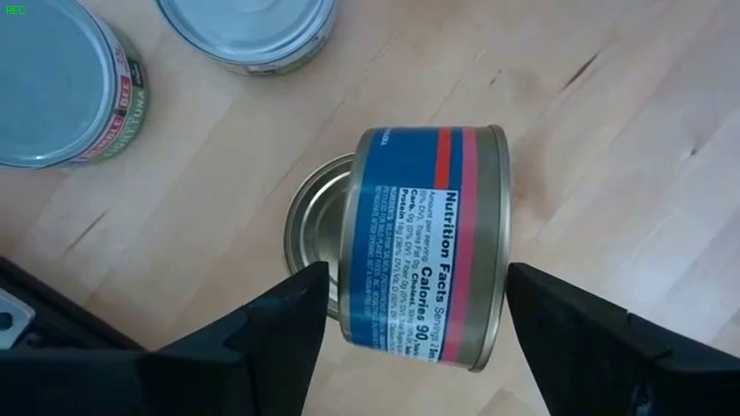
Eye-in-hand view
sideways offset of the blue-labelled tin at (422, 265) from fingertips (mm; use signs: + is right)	+3
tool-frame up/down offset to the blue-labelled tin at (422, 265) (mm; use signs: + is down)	-9
